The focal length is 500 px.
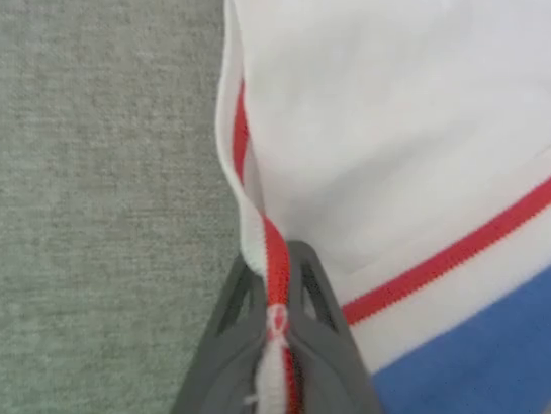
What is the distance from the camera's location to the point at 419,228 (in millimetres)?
110

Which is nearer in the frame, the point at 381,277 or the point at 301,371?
the point at 301,371

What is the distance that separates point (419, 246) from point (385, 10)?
5.5 centimetres

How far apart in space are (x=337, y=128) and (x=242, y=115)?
0.021m

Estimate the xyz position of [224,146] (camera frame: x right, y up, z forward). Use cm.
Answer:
(-1.0, 1.2, 10.3)

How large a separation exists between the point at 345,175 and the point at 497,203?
3.8 cm

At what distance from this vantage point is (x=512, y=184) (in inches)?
4.51

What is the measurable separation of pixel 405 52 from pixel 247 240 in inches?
2.31

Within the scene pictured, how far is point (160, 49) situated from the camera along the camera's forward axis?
11.1 cm

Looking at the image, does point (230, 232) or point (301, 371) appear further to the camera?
point (230, 232)

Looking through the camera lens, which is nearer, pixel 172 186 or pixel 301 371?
pixel 301 371

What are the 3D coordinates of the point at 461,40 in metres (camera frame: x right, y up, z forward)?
(0.046, 0.041, 0.120)

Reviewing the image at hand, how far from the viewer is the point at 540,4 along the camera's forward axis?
5.06 inches

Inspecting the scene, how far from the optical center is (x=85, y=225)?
0.329ft

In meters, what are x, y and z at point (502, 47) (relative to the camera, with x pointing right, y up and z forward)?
(0.057, 0.040, 0.122)

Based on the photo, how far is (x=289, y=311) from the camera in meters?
0.082

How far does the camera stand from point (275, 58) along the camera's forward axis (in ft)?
0.353

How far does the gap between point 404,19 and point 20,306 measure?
0.102 meters

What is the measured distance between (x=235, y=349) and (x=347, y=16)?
7.8 cm

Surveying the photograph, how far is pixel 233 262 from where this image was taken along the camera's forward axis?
0.105 metres

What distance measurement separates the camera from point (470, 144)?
0.115 meters
